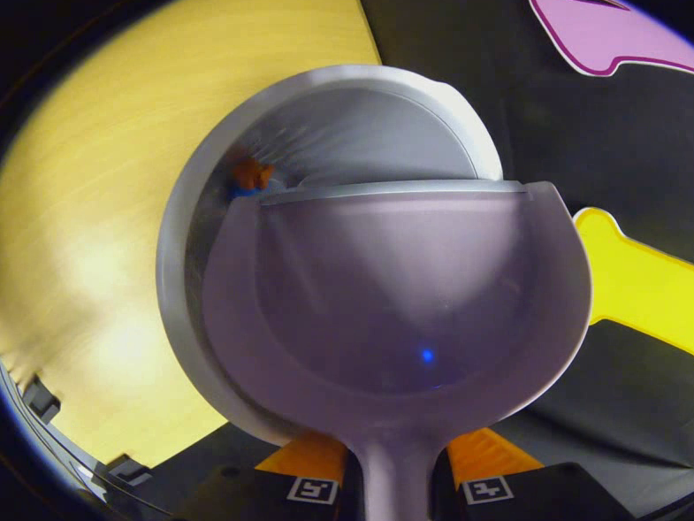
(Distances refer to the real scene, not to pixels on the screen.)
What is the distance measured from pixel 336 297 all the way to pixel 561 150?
0.348 m

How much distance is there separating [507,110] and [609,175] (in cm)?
16.7

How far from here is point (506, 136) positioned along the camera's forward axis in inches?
12.31

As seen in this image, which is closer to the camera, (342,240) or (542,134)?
(342,240)

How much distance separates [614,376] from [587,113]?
495 millimetres

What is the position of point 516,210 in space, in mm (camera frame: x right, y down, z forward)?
(97, -36, 141)

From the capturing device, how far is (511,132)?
11.93 inches

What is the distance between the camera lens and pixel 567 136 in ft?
0.796

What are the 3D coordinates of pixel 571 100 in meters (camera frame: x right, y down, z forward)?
(0.255, -0.239, 0.208)

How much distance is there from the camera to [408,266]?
0.484 feet

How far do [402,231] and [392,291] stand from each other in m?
0.038

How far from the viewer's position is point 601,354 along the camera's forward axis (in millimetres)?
308

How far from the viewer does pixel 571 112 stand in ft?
0.719

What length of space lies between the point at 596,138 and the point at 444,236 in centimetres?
29.5

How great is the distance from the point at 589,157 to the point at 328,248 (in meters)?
0.343

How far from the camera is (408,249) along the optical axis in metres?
0.150

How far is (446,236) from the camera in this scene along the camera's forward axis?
148 mm

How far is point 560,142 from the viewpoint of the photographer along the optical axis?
25.6cm

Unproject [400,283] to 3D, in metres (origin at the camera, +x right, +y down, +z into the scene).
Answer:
(0.028, 0.014, 0.146)
